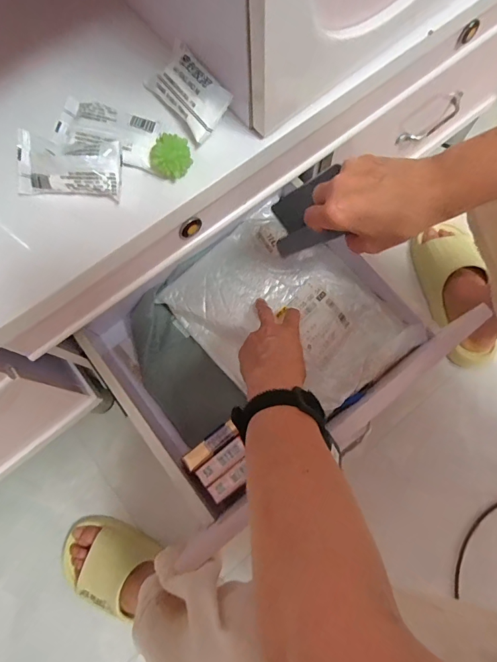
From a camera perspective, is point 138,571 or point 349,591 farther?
point 138,571

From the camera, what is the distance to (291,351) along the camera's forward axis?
1.306ft

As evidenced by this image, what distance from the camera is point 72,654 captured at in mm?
579

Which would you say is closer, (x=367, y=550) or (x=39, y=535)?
(x=367, y=550)

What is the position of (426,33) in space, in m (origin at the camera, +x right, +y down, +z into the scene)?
(0.172, -0.289, 0.381)

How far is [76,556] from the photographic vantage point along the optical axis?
0.572 metres

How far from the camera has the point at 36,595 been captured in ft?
1.942

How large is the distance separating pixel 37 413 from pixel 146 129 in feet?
1.618

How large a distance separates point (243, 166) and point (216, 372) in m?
0.274

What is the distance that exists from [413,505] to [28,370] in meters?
0.542

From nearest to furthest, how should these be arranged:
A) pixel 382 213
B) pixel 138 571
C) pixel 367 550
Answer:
pixel 367 550, pixel 382 213, pixel 138 571

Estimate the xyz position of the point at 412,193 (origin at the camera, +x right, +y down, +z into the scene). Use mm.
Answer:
(124, -104, 297)

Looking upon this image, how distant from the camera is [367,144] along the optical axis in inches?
29.06

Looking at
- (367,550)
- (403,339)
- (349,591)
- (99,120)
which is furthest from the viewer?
(403,339)

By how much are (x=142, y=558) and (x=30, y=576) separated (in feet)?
0.646

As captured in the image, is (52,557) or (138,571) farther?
(52,557)

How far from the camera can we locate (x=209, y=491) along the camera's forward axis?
43.7 centimetres

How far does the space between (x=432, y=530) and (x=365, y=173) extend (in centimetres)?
49.8

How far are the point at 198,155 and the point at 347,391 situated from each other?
1.031 feet

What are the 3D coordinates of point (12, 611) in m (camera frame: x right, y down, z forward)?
(-0.351, 0.418, 0.584)

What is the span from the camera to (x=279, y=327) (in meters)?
0.424

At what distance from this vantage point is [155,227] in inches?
13.83

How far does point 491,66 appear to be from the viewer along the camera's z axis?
87.1cm
